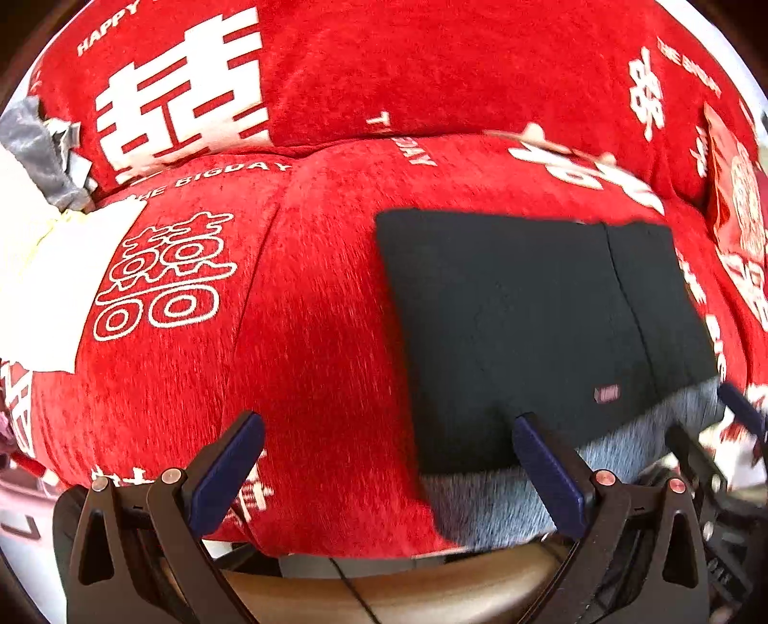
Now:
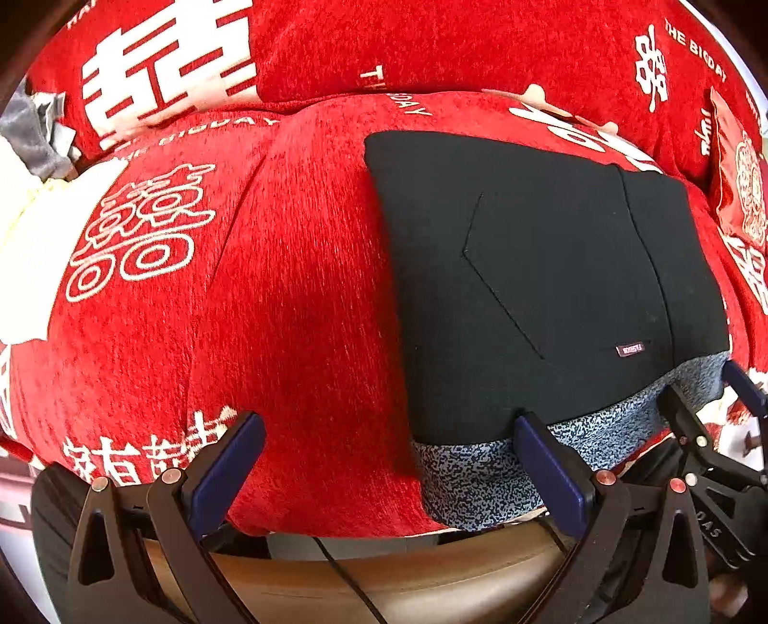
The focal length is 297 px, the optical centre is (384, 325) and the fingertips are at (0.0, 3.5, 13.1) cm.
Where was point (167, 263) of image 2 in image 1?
[194, 313]
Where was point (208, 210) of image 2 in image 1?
[229, 263]
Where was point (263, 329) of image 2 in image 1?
[290, 385]
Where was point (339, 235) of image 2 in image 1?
[353, 299]
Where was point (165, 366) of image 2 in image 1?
[198, 410]
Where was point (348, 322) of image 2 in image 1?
[364, 381]
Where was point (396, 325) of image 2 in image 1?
[404, 383]
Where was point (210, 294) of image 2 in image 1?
[237, 346]
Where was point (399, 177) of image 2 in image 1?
[408, 252]
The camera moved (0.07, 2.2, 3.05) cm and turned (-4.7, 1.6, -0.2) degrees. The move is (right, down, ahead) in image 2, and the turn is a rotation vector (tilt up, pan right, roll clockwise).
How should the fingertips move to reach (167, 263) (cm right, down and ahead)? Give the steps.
In image 1: (194, 313)
Lens distortion: too large to triangulate
Depth ~ 19.2 cm
Right of the camera ~ -18.0 cm
Down from the camera ~ -5.1 cm
Offset = (right, down, depth) - fingertips = (-18.0, -5.1, 19.2) - (0.0, 3.5, 13.1) = (-18.0, -8.6, 6.1) cm
Would the fingertips close on that exact spot? no
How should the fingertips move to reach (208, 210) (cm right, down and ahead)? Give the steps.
In image 1: (229, 263)
Lens distortion: too large to triangulate
Depth ~ 22.5 cm
Right of the camera ~ -16.5 cm
Down from the camera ~ -10.7 cm
Offset = (right, down, depth) - fingertips = (-16.5, -10.7, 22.5) - (0.0, 3.5, 13.1) = (-16.5, -14.2, 9.4) cm
Would the fingertips close on that exact spot? no
